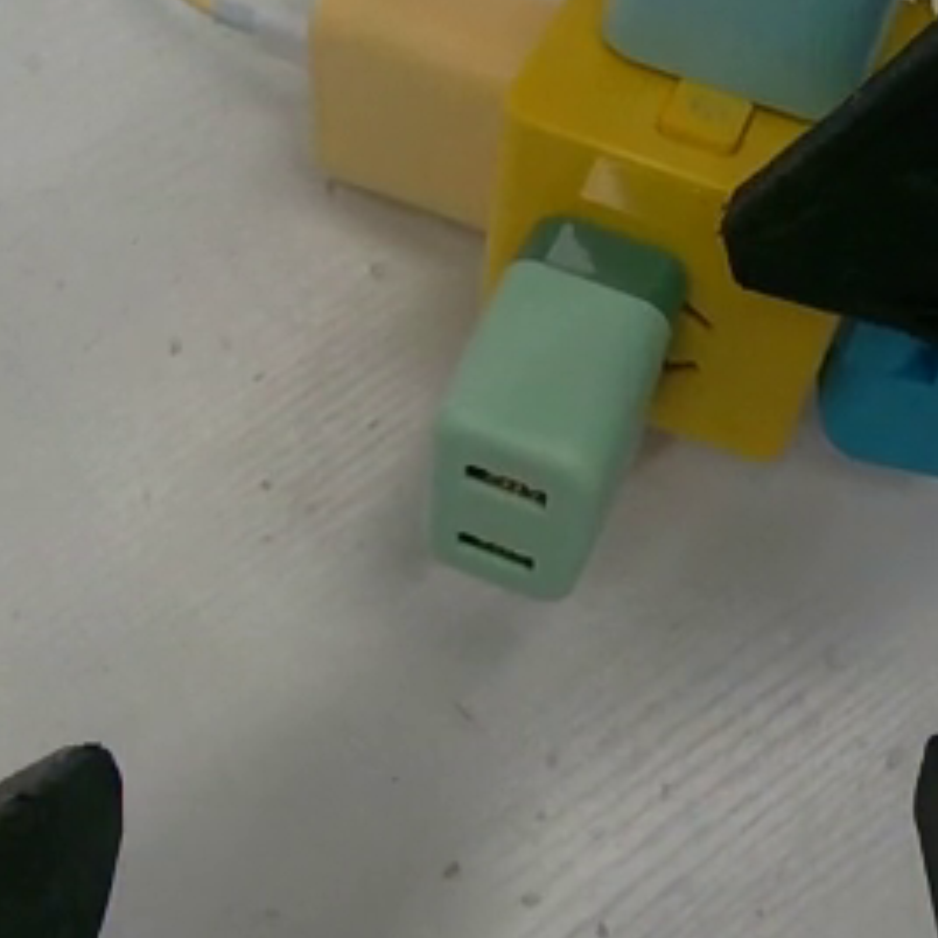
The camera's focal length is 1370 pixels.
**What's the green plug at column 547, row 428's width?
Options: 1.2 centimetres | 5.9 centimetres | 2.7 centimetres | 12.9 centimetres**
2.7 centimetres

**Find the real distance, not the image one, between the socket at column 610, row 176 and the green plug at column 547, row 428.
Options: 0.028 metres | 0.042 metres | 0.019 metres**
0.042 metres

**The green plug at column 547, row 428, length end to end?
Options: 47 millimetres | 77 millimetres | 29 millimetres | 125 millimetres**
47 millimetres

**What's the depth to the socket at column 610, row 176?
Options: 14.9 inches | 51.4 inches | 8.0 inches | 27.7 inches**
8.0 inches

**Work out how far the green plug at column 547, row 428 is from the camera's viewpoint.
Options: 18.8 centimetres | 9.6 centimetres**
18.8 centimetres

